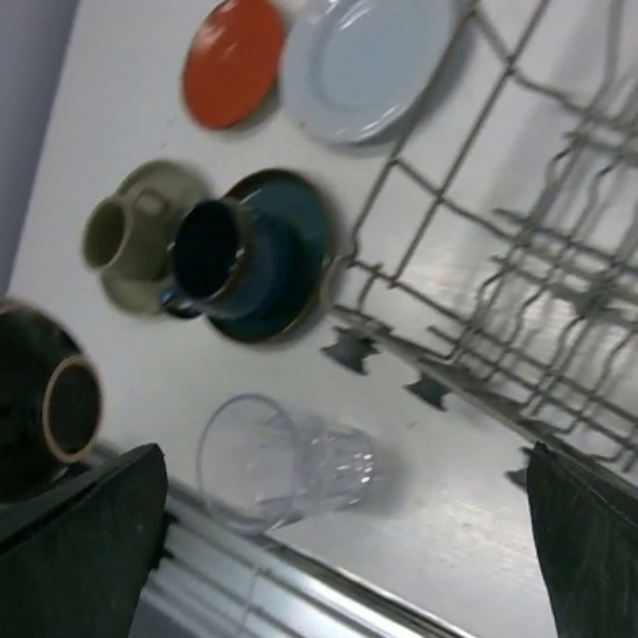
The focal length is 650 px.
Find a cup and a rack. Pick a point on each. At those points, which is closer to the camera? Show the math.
Cup: at (231, 254), depth: about 48.2 cm
Rack: at (612, 236), depth: about 36.6 cm
Compare the depths: 36.6 < 48.2
Answer: rack
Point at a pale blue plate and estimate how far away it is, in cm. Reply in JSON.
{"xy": [362, 56], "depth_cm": 48.4}
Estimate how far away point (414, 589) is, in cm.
41.2
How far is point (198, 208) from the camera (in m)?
0.465
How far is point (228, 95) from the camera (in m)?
0.540
